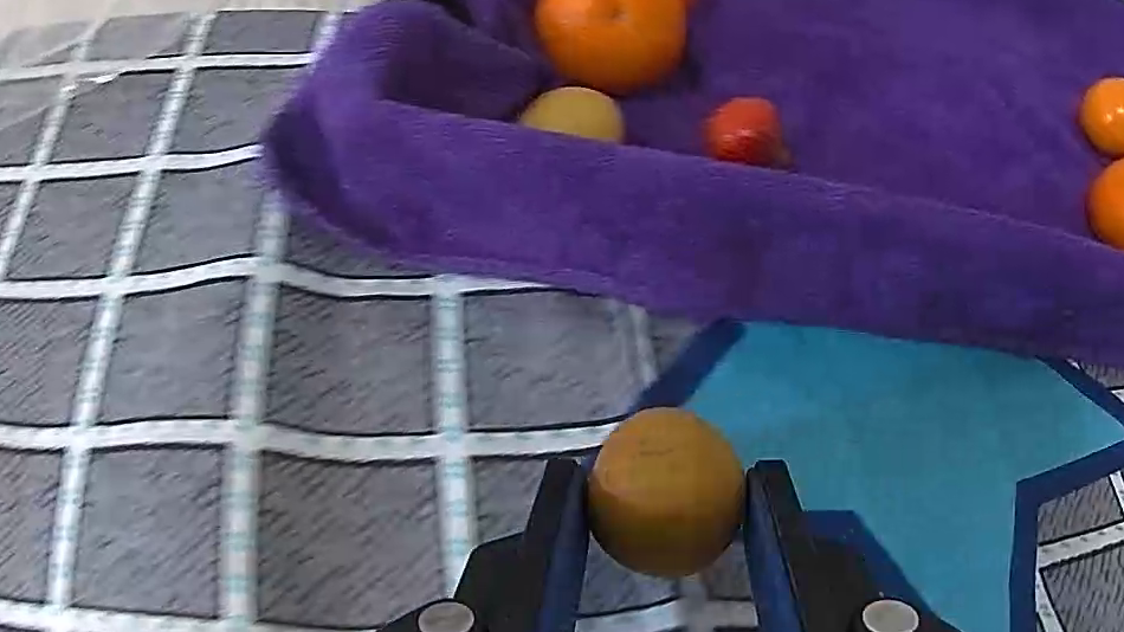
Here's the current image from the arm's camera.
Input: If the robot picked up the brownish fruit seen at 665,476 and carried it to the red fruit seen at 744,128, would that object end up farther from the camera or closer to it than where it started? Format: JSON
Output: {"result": "farther"}
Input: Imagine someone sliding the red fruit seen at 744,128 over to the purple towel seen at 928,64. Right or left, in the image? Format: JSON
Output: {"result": "right"}
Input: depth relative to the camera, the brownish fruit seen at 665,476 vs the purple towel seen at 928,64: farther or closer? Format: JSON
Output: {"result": "closer"}
